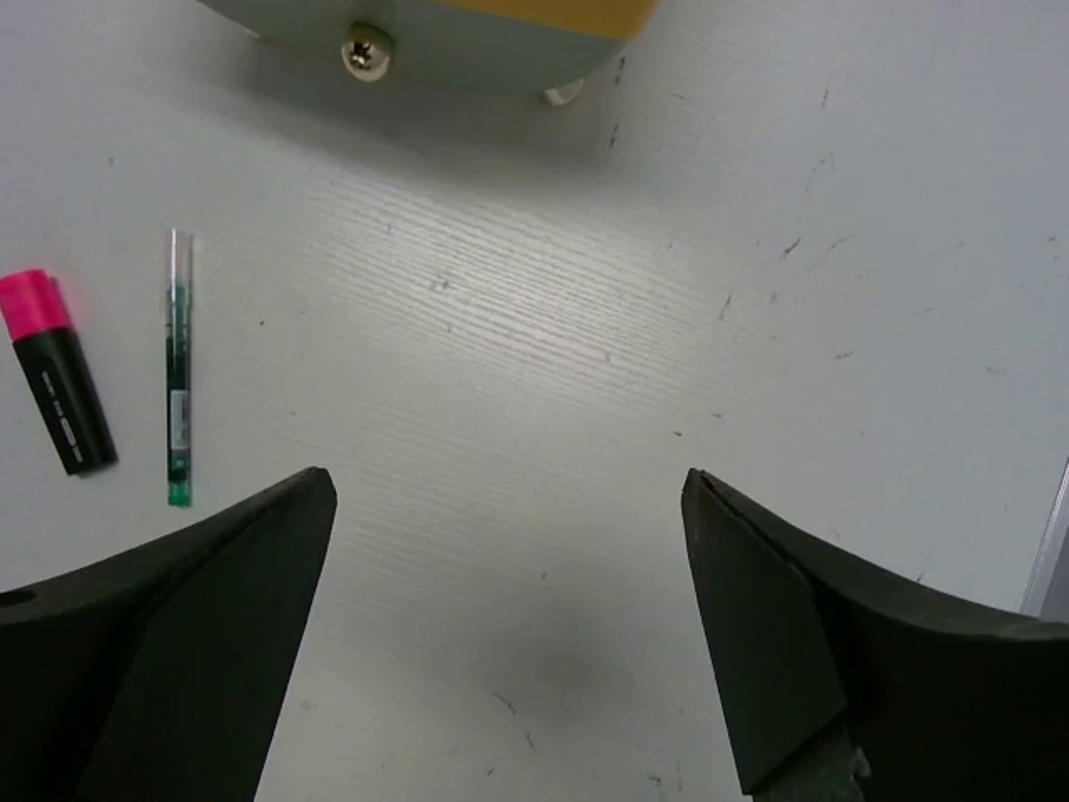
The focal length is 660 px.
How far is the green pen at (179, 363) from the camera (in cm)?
34.2
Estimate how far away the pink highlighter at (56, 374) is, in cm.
33.2
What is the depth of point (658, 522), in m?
0.331
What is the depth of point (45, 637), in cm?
6.3
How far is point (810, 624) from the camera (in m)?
0.083
